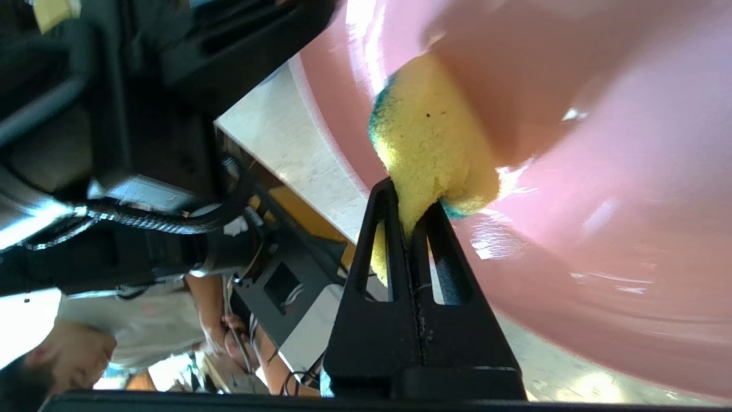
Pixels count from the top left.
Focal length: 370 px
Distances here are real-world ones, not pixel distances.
dist the spot at pixel (96, 64) to the spot at pixel (235, 124): 37.7 centimetres
distance camera to the spot at pixel (74, 79): 12.8 centimetres
the spot at pixel (207, 159) z-depth: 15.2 centimetres
the spot at pixel (623, 278) z-depth: 15.5 centimetres
nearer the camera, the spot at pixel (96, 64) or the spot at pixel (235, 124): The spot at pixel (96, 64)
